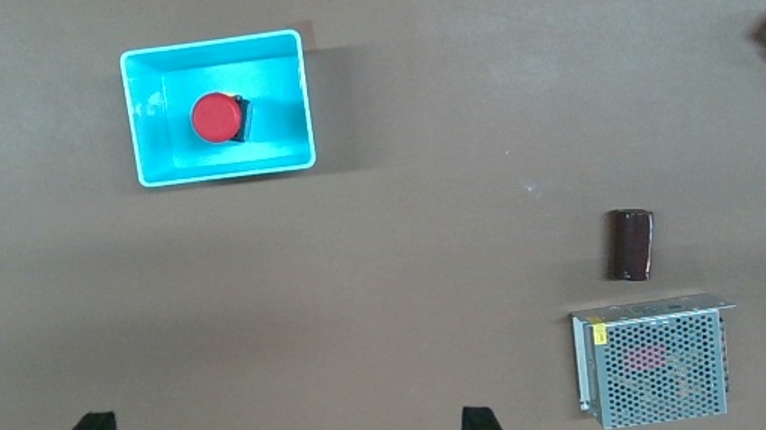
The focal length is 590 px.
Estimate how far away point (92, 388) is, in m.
0.564
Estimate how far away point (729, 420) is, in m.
0.548
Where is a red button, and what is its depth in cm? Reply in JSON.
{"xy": [215, 115], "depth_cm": 45.1}
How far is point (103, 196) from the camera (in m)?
0.541
